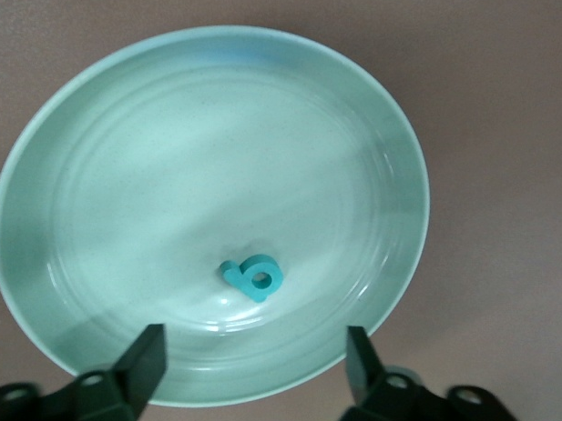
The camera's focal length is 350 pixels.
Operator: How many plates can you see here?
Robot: There is one plate.
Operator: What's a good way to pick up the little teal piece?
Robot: Pinch it gently by its sides.
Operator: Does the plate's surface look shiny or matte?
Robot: It looks shiny, with bright reflections on its surface.
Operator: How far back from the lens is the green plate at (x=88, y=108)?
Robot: Somewhere near 13.3 centimeters.
